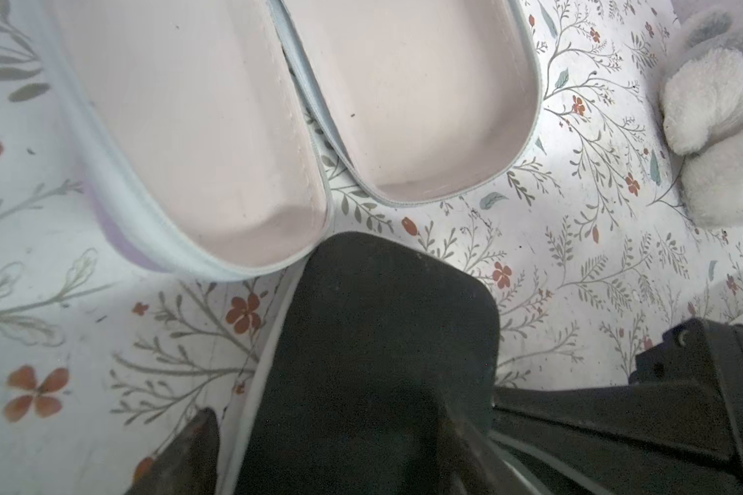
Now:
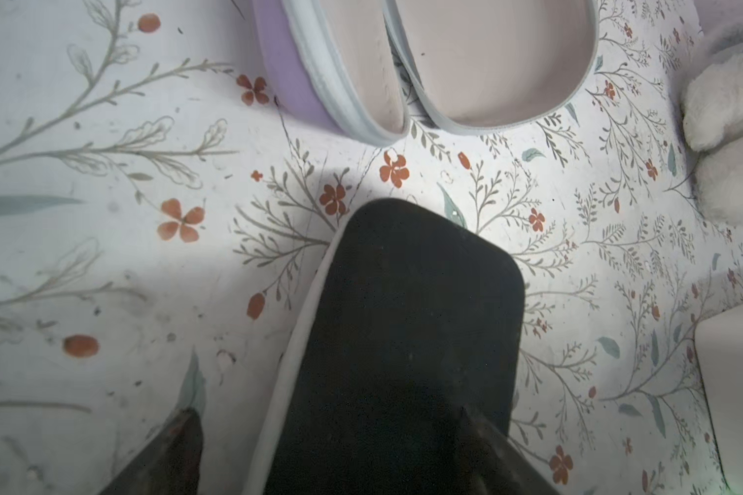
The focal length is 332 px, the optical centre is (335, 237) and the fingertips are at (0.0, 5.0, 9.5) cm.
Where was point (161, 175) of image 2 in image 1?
[7, 339]
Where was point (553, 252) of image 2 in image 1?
[524, 308]
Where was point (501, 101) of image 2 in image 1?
[445, 159]
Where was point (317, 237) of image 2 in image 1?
[225, 365]
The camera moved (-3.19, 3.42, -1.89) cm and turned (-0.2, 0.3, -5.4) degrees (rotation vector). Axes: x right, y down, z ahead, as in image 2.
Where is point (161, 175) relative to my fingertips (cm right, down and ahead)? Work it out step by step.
Match in image 1: (7, 339)
Lens distortion: small
Without the rotation = (7, 339) rotated by (0.2, -0.3, 5.4) degrees = (-4, 307)
Shift in x = -4 - 161 = -165 px
Pixels from centre = -4 - 335 = -339 px
Depth = (focal length * move right - pixels from centre * move ahead) / shift = (332 * (-3.19) - (-339) * (-1.89)) / (-165) = (-1059.08 - 640.71) / (-165) = -1699.79 / (-165) = 10.3 cm
Right of the camera = (x - centre x) * depth / focal length = (161 - 335) * 10.3 / 332 = -5.4 cm
Down from the camera = (y - centre y) * depth / focal length = (175 - 237) * 10.3 / 332 = -1.9 cm
Offset = (right, down, depth) - fingertips = (-5.4, -1.9, 10.3) - (0.0, 5.0, 9.5) = (-5.4, -6.9, 0.8) cm
Between the fingers? no
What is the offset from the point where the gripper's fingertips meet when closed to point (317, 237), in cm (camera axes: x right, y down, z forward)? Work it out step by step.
Match in image 1: (225, 365)
Lens distortion: small
Without the rotation = (225, 365) rotated by (0.2, -0.3, 5.4) degrees = (212, 353)
Shift in y = 353 - 237 = 116 px
Pixels from centre = 353 - 237 = 116 px
Depth = (focal length * move down - pixels from centre * move ahead) / shift = (332 * 3.42 - 116 * (-1.89)) / 116 = (1135.44 - (-219.24)) / 116 = 1354.68 / 116 = 11.7 cm
Right of the camera = (x - centre x) * depth / focal length = (317 - 335) * 11.7 / 332 = -0.6 cm
Down from the camera = (y - centre y) * depth / focal length = (237 - 237) * 11.7 / 332 = 0.0 cm
Offset = (right, down, depth) - fingertips = (-0.6, 0.0, 11.7) - (0.0, 5.0, 9.5) = (-0.6, -5.0, 2.2) cm
Between the fingers? no
